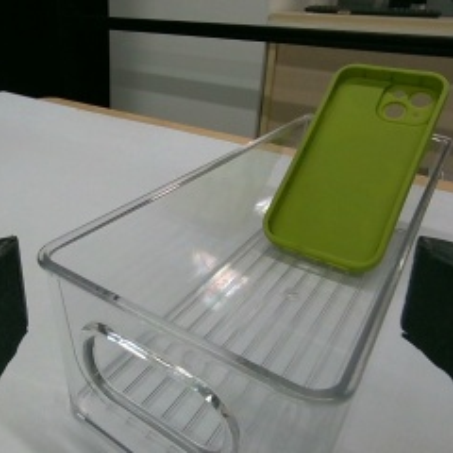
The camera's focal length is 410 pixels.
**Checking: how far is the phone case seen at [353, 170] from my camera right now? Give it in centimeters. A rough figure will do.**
27cm.

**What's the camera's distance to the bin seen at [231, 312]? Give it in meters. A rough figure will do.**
0.22m.

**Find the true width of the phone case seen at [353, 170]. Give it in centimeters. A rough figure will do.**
8cm.

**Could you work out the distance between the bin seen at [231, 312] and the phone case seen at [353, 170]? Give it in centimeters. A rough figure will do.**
14cm.

